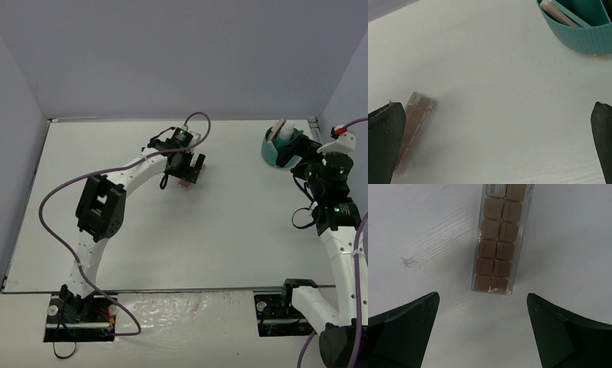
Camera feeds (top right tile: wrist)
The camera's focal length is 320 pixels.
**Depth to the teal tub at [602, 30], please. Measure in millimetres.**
~357 mm

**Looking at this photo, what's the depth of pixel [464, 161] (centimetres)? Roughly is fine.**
~47 cm

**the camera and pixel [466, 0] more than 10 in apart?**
yes

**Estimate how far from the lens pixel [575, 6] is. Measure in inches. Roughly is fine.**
~16 in

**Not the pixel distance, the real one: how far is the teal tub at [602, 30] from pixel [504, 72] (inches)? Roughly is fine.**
~7 in

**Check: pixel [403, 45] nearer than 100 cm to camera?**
yes

